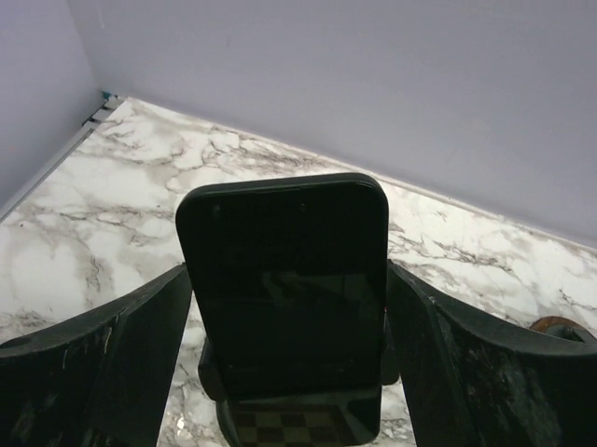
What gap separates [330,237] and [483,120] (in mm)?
375

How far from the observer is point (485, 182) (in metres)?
0.483

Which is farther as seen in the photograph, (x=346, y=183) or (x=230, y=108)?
(x=230, y=108)

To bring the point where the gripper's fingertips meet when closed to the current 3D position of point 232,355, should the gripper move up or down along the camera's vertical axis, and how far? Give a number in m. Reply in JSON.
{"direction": "down", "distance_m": 0.034}

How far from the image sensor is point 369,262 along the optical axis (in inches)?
5.16

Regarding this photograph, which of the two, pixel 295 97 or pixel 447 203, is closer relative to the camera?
pixel 295 97

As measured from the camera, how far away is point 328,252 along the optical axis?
12.9 cm

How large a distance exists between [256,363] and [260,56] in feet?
1.285

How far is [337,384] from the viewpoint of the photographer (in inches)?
6.15

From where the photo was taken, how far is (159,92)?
20.88 inches

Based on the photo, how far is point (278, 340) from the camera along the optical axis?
0.480 feet

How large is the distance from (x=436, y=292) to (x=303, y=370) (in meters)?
0.072

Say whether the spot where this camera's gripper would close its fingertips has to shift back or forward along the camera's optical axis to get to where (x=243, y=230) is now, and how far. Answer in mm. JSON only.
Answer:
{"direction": "back", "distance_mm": 24}

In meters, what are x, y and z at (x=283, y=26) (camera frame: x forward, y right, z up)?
(0.403, -0.020, 0.221)

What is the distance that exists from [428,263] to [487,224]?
0.118 m

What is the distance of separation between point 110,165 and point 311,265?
0.426m

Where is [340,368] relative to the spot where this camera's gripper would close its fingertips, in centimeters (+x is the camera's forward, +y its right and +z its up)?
(0.4, 2.3, -4.0)

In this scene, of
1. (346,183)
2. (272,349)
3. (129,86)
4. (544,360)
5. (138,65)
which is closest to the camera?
(544,360)

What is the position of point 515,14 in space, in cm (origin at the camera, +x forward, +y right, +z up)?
(32.8, 19.5, 19.2)

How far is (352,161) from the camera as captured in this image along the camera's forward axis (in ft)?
1.720

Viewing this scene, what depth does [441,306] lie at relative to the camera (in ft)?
0.314

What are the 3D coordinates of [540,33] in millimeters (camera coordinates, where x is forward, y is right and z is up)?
(333, 221, 178)

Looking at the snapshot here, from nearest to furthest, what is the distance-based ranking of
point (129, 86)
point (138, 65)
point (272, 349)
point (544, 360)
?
point (544, 360)
point (272, 349)
point (138, 65)
point (129, 86)

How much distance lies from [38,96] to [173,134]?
164 millimetres

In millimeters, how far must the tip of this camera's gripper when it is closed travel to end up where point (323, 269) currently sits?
22

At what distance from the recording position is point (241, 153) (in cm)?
50.8

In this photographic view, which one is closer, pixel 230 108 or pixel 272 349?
pixel 272 349
